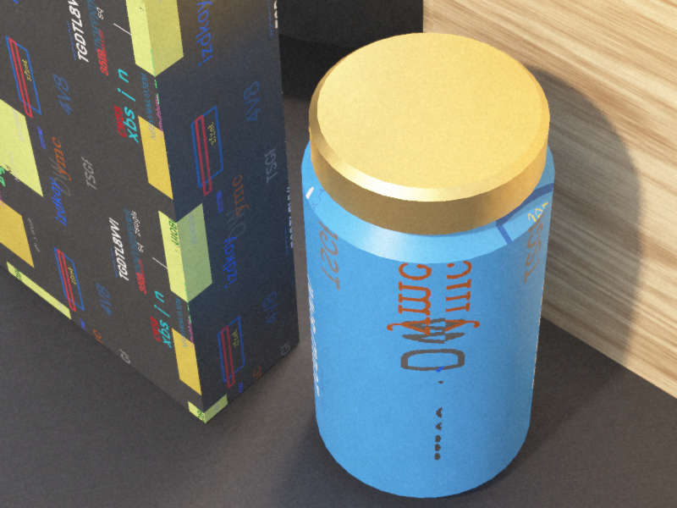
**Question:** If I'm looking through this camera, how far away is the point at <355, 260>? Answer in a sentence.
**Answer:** From the look of it, the point at <355, 260> is 390 millimeters from the camera.

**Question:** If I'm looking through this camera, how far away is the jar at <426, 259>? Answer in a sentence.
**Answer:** From the look of it, the jar at <426, 259> is 382 millimeters from the camera.

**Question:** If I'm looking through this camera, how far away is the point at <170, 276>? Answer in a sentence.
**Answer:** From the look of it, the point at <170, 276> is 437 millimeters from the camera.

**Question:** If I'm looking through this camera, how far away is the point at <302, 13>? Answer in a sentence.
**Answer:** From the look of it, the point at <302, 13> is 561 millimeters from the camera.

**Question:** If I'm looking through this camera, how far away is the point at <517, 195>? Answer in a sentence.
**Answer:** From the look of it, the point at <517, 195> is 380 millimeters from the camera.

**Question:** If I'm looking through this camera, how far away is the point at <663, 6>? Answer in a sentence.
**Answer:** From the look of it, the point at <663, 6> is 392 millimeters from the camera.

